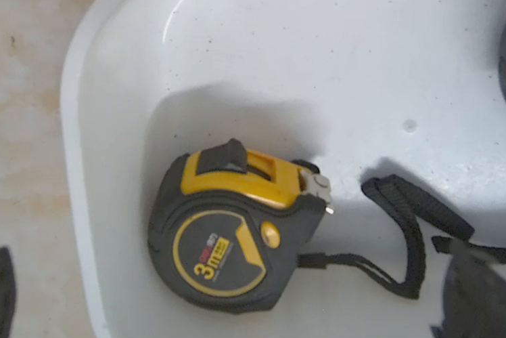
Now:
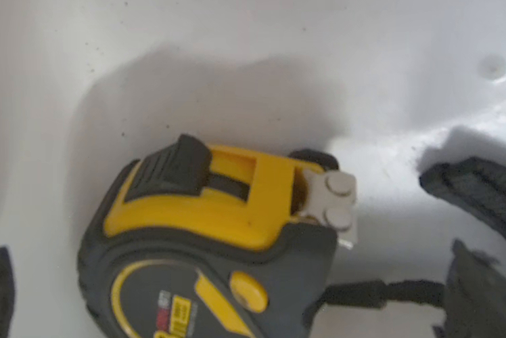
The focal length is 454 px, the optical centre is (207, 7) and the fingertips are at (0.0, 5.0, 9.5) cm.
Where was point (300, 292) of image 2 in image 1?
[299, 238]
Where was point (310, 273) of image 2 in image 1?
[308, 226]
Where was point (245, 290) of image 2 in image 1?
[269, 234]
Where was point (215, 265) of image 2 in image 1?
[254, 216]
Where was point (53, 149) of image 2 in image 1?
[132, 138]
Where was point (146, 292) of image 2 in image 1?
[201, 234]
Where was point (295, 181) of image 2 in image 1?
[298, 175]
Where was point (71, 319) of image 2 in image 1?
[135, 255]
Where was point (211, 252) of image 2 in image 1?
[253, 208]
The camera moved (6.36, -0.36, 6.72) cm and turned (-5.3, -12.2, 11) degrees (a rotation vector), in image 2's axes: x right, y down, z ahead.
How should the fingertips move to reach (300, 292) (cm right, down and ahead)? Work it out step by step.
Same point in image 1: (299, 238)
Lens distortion: small
Corrected for the turn = (299, 238) rotated by (5.3, 12.2, -11) degrees = (441, 171)
Parallax in x = 441 - 300 = 141 px
Pixels from centre = 441 - 207 = 234 px
Depth = (focal length · move right - pixels from centre · move ahead) / parallax = (454 · 6.36 - 234 · 6.72) / 141 = (2887.44 - 1572.48) / 141 = 1314.96 / 141 = 9.3 cm
Right of the camera ≈ 1.9 cm
Down from the camera ≈ 5.5 cm
Offset = (right, down, depth) - fingertips = (1.9, 5.5, 9.3) - (0.0, 5.0, 9.5) = (1.9, 0.5, -0.2) cm
Between the fingers? yes
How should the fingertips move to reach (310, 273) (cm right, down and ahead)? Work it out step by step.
Same point in image 1: (308, 226)
Lens distortion: small
Corrected for the turn = (308, 226) rotated by (5.3, 12.2, -11) degrees = (449, 159)
Parallax in x = 449 - 310 = 139 px
Pixels from centre = 449 - 207 = 242 px
Depth = (focal length · move right - pixels from centre · move ahead) / parallax = (454 · 6.36 - 242 · 6.72) / 139 = (2887.44 - 1626.24) / 139 = 1261.2 / 139 = 9.1 cm
Right of the camera ≈ 2.0 cm
Down from the camera ≈ 4.9 cm
Offset = (right, down, depth) - fingertips = (2.0, 4.9, 9.1) - (0.0, 5.0, 9.5) = (2.0, -0.1, -0.4) cm
Between the fingers? maybe
